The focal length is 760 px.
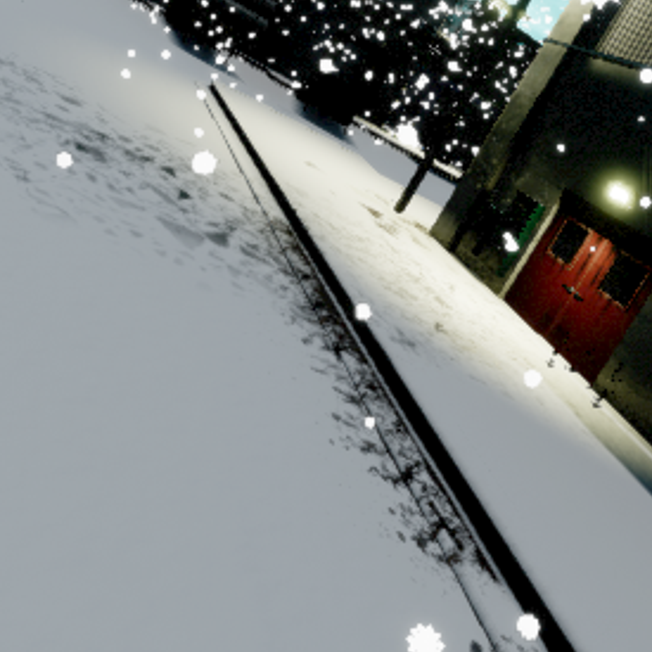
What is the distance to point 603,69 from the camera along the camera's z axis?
13.5m

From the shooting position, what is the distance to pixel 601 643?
16.9ft

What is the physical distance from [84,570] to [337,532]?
1.82 metres

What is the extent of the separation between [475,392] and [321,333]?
5.79 ft

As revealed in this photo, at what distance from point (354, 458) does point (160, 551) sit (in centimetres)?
228

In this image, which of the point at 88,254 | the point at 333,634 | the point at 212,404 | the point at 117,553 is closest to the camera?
the point at 117,553

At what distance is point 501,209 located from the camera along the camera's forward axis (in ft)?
49.0

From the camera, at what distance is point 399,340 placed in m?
8.57

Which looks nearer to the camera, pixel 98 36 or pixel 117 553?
pixel 117 553

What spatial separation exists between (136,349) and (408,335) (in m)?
3.86

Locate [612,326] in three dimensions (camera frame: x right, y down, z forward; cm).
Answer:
(445, -6, 1179)

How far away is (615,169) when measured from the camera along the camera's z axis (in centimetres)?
1251

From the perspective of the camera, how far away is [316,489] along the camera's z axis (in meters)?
5.53

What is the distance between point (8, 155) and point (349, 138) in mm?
22849

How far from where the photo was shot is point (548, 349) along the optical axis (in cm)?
1248

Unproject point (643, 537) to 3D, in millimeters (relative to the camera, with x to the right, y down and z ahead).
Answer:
(2898, 1825, 7322)

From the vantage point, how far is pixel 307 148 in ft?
59.9

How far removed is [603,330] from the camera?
39.1 ft

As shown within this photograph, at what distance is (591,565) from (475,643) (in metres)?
1.62

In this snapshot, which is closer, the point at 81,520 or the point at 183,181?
the point at 81,520

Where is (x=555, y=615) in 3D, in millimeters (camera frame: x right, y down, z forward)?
(1468, 1745, 5236)

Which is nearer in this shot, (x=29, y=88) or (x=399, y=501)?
(x=399, y=501)

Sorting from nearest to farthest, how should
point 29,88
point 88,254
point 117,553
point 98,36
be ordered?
1. point 117,553
2. point 88,254
3. point 29,88
4. point 98,36
